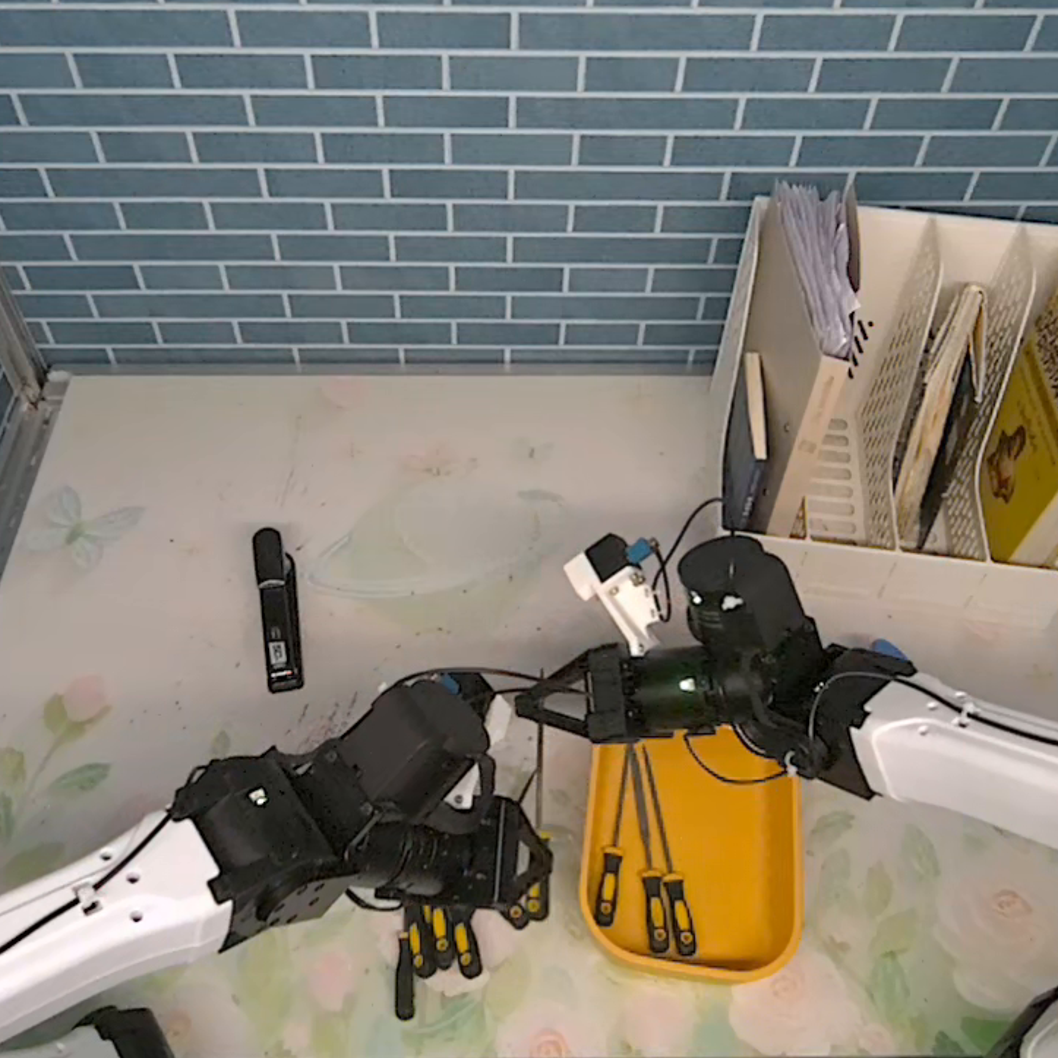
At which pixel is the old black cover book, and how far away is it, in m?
(931, 467), 1.039 m
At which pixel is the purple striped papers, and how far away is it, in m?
(820, 224), 0.936 m
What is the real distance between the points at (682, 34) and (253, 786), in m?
0.740
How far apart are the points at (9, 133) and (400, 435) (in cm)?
48.4
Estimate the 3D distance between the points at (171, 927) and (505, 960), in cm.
40.5
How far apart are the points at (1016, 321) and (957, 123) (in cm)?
21.3
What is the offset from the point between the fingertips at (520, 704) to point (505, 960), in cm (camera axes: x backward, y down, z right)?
-2.6, 20.4, -1.1
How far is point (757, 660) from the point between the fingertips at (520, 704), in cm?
20.8
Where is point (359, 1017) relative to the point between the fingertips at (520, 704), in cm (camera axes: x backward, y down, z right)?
0.5, 23.2, -12.0
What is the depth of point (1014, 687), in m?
0.996
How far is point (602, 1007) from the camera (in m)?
0.814
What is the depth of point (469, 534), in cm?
109.5
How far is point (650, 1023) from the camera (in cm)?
80.1
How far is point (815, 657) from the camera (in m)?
0.694
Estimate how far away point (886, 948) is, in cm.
83.8
